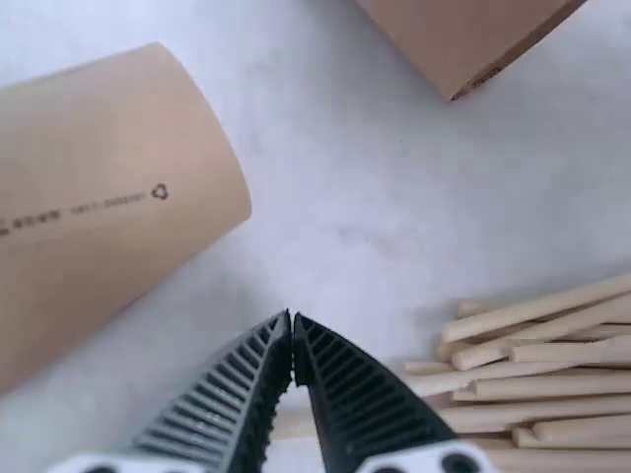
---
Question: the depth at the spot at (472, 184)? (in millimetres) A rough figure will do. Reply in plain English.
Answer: I'd estimate 174 millimetres.

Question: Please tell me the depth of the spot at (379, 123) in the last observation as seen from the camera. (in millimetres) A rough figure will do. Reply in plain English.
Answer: About 177 millimetres.

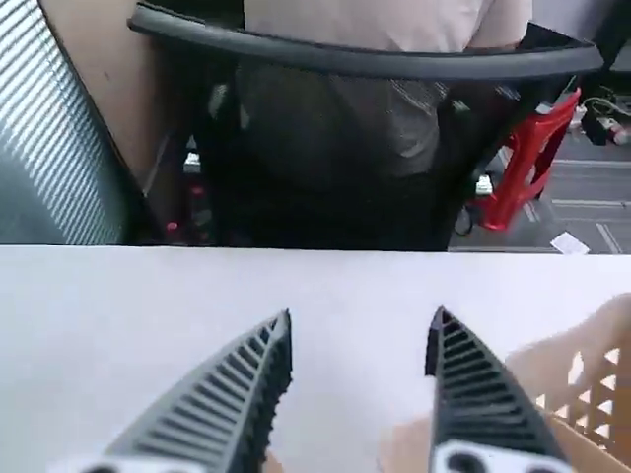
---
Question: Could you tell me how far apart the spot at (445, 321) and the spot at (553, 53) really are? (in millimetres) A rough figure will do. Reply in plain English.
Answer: About 385 millimetres, straight-line.

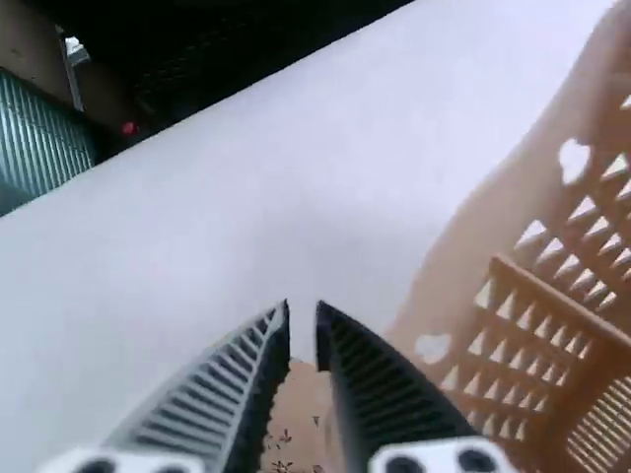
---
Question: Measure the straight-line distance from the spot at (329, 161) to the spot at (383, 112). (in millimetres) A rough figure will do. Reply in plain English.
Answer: My estimate is 54 millimetres.

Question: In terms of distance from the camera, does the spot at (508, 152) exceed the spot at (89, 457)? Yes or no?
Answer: Yes.

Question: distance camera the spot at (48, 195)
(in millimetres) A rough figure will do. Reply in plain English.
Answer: That's 385 millimetres.

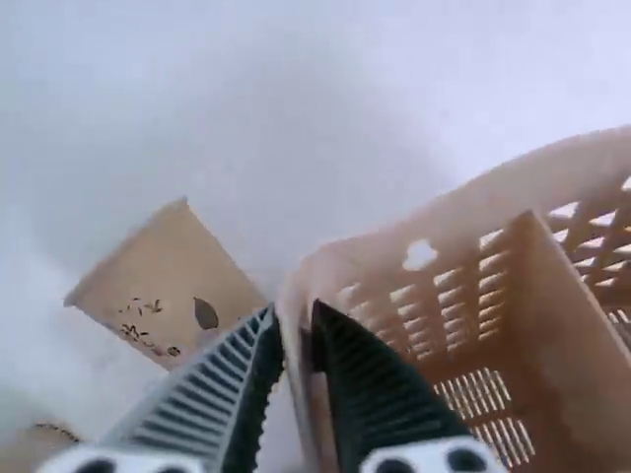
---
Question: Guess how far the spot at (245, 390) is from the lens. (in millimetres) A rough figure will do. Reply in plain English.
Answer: The depth is 94 millimetres.

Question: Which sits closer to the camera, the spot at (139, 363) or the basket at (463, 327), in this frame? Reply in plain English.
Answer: The basket at (463, 327) is closer.

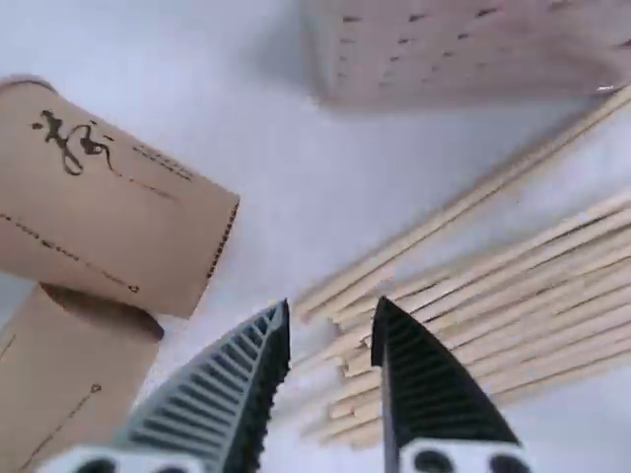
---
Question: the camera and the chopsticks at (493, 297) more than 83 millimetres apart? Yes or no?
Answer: Yes.

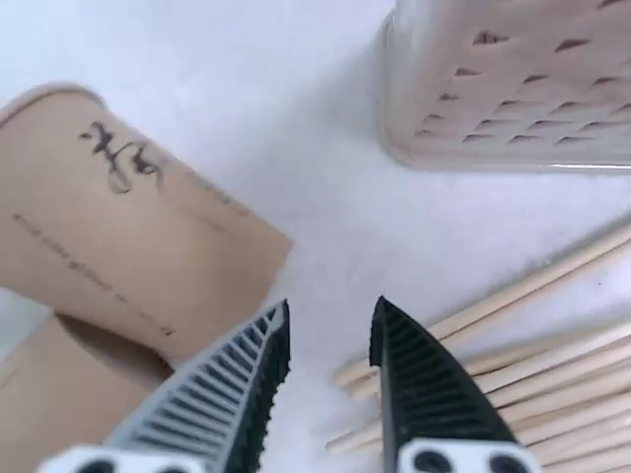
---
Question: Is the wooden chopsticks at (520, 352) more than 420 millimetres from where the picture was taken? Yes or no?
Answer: No.

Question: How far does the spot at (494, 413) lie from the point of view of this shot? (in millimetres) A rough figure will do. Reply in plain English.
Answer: It's 86 millimetres away.

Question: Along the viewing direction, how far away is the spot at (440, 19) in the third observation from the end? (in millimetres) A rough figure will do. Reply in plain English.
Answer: 260 millimetres.

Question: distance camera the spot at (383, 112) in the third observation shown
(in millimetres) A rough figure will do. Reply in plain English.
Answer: About 333 millimetres.

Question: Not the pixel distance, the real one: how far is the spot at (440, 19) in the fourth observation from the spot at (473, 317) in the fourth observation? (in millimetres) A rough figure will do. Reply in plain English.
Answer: roughly 173 millimetres

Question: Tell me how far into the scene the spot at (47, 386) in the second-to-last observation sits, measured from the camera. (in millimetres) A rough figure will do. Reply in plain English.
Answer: Approximately 160 millimetres.

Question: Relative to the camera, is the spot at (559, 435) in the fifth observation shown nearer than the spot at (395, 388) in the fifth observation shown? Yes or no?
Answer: No.

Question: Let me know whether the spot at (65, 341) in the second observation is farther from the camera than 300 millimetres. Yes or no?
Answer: Yes.

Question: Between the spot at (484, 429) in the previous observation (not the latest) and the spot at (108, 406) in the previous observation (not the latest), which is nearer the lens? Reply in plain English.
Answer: Should be the spot at (484, 429) in the previous observation (not the latest).

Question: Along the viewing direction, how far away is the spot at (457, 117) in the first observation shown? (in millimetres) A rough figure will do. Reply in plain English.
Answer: Approximately 178 millimetres.

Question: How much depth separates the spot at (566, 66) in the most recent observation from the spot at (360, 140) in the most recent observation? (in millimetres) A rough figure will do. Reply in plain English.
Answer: Around 89 millimetres deeper.

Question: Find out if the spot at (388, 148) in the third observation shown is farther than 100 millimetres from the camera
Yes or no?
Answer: Yes.

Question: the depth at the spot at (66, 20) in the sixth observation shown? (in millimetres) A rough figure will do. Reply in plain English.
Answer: Maybe 195 millimetres.

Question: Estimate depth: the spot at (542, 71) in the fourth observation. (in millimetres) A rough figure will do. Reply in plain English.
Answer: It's 264 millimetres away.

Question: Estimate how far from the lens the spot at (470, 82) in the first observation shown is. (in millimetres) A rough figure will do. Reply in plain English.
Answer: Estimated at 162 millimetres.

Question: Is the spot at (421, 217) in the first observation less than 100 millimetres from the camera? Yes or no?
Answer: No.

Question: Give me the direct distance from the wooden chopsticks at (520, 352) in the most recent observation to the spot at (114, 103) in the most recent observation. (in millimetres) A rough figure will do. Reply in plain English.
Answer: approx 194 millimetres

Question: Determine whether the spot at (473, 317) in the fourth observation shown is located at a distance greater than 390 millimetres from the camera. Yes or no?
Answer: No.

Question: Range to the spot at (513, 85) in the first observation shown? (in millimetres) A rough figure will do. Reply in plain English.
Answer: The spot at (513, 85) in the first observation shown sits about 181 millimetres away.

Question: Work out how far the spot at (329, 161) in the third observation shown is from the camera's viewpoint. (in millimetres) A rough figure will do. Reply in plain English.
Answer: Estimated at 333 millimetres.

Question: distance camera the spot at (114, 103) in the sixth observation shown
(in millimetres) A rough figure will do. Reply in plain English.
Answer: Roughly 191 millimetres from the viewpoint.

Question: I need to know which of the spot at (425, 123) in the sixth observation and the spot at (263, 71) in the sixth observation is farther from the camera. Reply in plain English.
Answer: I'd go with the spot at (263, 71) in the sixth observation.

